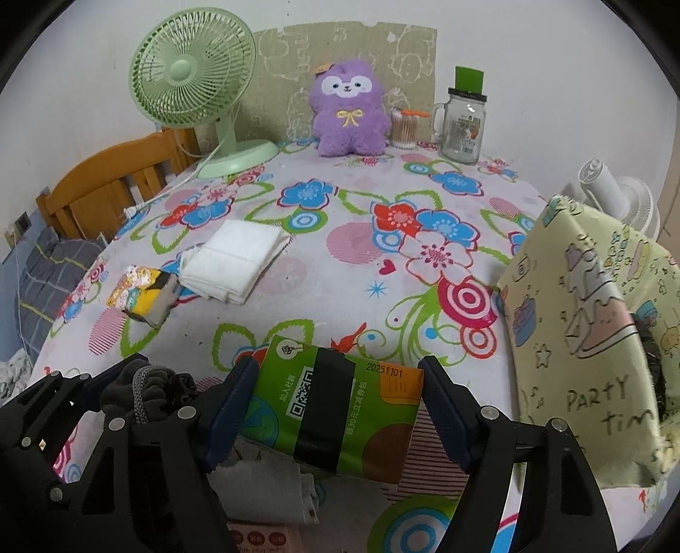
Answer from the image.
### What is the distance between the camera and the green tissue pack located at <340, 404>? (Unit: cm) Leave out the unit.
9.9

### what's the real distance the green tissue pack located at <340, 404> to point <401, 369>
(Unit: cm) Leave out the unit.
3.0

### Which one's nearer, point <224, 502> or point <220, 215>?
point <224, 502>

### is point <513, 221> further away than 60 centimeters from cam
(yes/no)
No.

